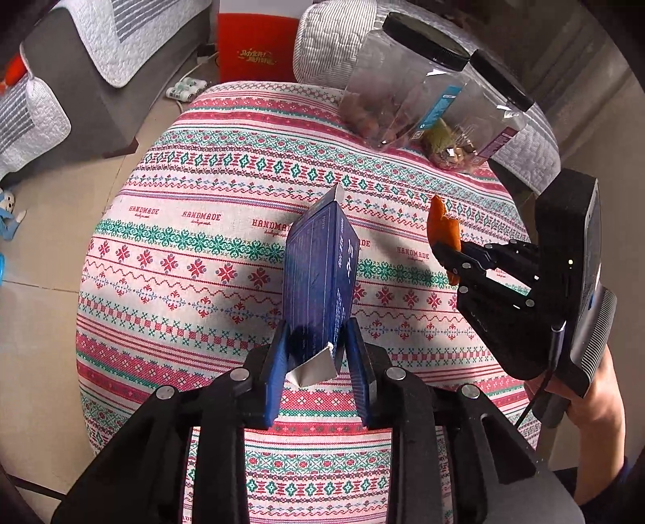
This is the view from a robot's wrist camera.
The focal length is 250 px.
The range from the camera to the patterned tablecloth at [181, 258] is 19.5 centimetres.
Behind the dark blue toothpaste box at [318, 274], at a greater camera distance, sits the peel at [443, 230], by 7.0 centimetres.
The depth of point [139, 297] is 17.8 centimetres.
